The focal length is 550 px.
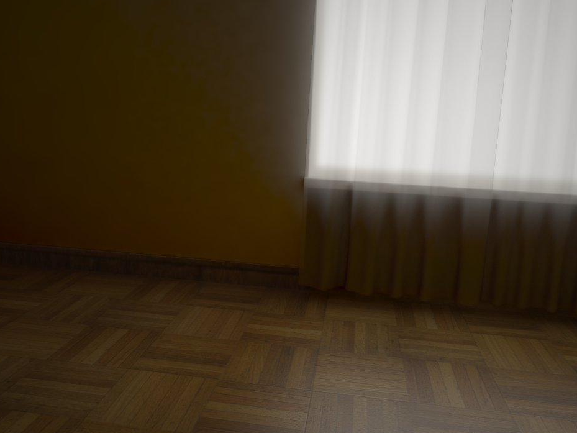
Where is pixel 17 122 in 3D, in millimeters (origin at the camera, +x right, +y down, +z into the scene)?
(-1189, -411, 2366)

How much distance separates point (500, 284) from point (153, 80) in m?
1.61

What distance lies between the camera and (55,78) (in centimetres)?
231

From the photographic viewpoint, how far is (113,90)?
2.28 metres

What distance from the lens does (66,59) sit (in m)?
2.28

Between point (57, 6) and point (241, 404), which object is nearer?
point (241, 404)

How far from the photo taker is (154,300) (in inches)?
84.1

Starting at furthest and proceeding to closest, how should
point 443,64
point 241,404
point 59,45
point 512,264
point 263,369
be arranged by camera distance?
1. point 59,45
2. point 512,264
3. point 443,64
4. point 263,369
5. point 241,404

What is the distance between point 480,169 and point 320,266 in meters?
0.71

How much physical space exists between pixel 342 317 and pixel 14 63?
175 centimetres

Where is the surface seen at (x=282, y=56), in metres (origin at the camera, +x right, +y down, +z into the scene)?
(-0.02, -0.64, 2.16)

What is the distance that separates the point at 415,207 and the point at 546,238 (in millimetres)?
500

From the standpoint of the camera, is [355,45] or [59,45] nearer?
[355,45]

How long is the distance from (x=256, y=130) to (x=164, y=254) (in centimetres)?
68

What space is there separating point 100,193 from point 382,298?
4.21 feet

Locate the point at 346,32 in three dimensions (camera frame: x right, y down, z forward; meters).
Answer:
(0.22, -0.69, 2.01)

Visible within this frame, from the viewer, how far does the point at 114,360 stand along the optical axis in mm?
1643

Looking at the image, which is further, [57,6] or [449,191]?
[57,6]

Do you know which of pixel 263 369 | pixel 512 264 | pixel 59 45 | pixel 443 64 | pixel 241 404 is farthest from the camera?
pixel 59 45

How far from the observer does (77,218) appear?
242cm

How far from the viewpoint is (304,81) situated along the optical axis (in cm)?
217

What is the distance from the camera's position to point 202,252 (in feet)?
7.76

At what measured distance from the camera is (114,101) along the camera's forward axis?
2292 millimetres
